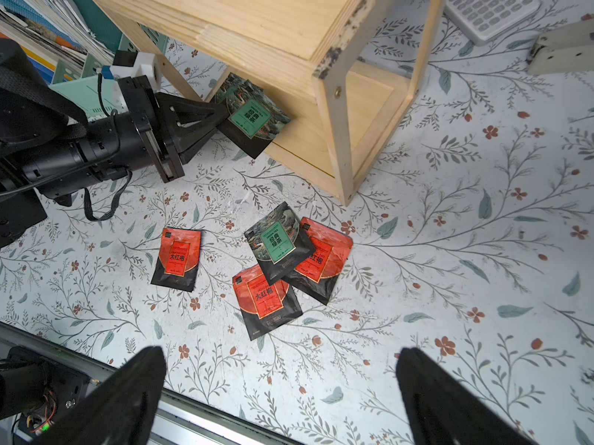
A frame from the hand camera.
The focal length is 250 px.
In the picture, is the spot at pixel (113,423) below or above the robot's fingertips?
Below
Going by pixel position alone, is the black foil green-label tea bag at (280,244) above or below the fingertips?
Above
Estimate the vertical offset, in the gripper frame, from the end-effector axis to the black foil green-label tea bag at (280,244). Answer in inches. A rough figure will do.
Down 4 inches
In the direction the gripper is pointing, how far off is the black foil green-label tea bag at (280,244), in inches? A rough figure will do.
9 inches
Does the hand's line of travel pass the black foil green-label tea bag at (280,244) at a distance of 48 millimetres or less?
No
